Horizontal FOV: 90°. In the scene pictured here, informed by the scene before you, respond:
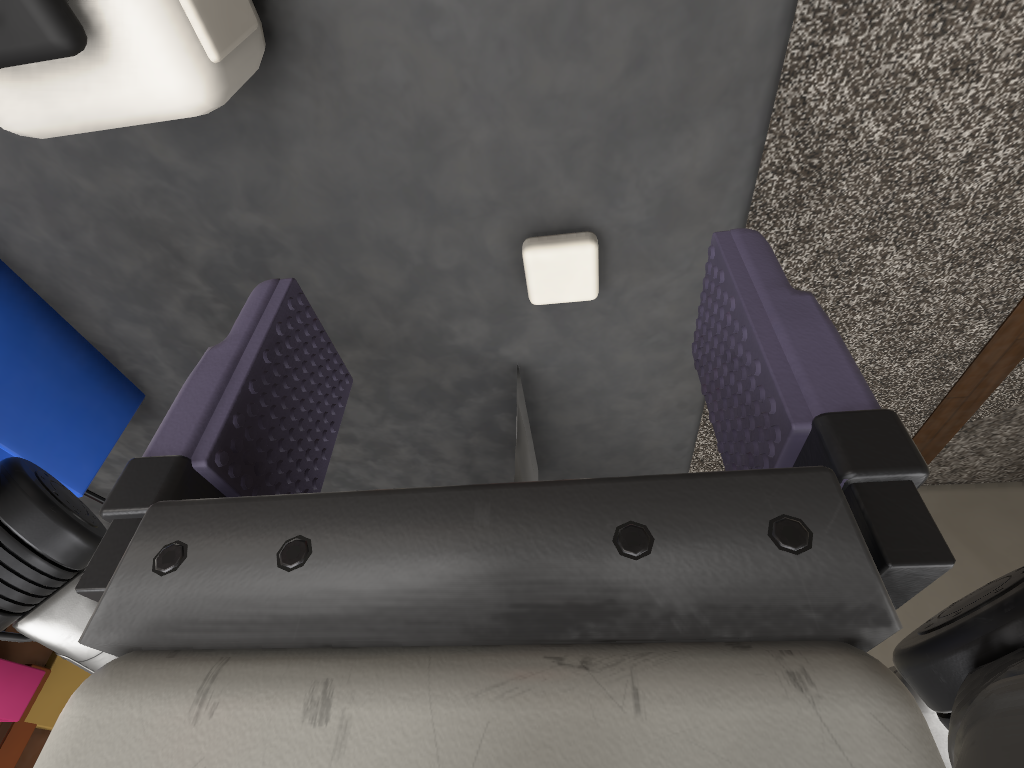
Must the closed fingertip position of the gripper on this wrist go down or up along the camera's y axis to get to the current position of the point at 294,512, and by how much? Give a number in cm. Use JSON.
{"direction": "down", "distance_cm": 3.5}

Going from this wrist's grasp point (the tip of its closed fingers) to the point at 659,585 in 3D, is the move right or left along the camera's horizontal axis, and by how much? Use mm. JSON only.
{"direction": "right", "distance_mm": 18}

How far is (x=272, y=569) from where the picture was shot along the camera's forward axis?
6.6 cm

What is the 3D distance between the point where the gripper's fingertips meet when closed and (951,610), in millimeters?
276

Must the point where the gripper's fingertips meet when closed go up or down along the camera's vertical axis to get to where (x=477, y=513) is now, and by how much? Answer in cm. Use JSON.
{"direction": "down", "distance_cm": 3.4}

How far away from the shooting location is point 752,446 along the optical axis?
93 mm

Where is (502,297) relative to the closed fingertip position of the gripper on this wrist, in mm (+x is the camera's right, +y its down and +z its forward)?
(-10, -87, 486)

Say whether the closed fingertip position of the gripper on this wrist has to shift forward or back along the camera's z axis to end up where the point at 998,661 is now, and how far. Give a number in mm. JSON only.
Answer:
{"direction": "forward", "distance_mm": 67}

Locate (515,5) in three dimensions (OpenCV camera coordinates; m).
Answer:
(0.003, -0.292, 0.396)

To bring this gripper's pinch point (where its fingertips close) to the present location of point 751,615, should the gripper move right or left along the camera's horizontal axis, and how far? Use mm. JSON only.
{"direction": "right", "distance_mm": 27}

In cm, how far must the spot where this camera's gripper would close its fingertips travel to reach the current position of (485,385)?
61.2

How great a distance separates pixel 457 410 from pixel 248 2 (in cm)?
53.4

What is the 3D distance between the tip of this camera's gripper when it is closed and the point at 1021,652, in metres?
0.232

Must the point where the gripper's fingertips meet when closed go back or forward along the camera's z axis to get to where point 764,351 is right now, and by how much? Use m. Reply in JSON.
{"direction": "back", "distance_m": 0.044}

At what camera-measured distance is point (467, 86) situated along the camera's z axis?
0.441 metres

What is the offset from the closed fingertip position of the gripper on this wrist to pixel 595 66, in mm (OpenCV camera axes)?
(71, -246, 296)

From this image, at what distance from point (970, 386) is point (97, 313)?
8.104 ft

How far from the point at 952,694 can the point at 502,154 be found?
48.0 cm

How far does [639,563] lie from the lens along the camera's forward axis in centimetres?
6.0

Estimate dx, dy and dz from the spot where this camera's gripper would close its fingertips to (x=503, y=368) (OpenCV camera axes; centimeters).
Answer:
(-1.0, -0.4, 58.2)
